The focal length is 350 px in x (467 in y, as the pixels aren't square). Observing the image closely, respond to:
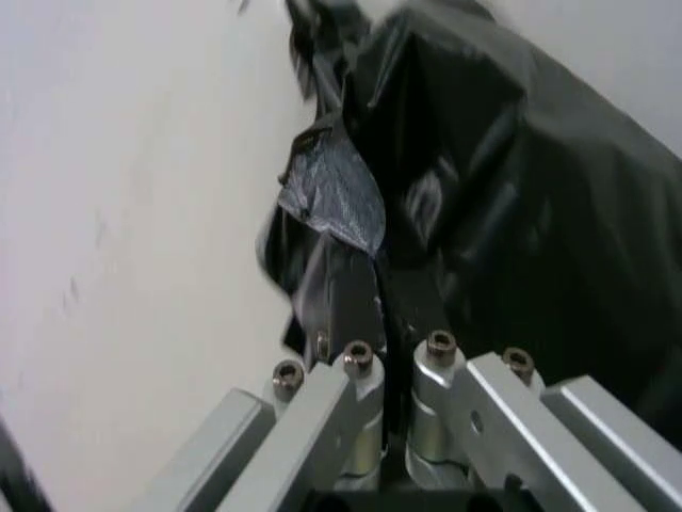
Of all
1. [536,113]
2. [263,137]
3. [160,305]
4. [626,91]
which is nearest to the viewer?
[536,113]

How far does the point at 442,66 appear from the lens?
0.16 meters

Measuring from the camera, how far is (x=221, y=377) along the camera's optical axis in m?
0.40

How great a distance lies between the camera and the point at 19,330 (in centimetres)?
53.7

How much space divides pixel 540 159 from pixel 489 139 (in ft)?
0.08

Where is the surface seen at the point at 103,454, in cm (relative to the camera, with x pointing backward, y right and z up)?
(-52.3, -36.0, -22.5)

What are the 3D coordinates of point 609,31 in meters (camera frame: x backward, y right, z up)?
(-0.217, 0.173, 0.109)

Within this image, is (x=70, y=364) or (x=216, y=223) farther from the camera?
(x=70, y=364)

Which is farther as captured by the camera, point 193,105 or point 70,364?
point 70,364

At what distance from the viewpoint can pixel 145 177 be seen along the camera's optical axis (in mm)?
385

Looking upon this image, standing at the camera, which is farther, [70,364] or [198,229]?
[70,364]

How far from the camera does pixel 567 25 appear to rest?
8.82 inches

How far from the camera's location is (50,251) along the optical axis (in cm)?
47.3

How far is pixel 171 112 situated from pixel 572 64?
0.35 meters

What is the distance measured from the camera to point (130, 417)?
1.578 ft

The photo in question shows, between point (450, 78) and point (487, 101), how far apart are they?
0.02 meters

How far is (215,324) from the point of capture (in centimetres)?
39.0

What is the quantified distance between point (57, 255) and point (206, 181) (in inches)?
11.08

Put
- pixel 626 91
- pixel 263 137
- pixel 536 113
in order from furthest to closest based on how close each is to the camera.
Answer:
pixel 263 137 → pixel 626 91 → pixel 536 113

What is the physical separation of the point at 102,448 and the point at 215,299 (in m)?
0.32

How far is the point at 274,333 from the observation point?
362 millimetres

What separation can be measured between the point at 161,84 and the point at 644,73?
1.323 feet

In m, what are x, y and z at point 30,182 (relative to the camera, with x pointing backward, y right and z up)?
(-0.459, -0.415, 0.077)
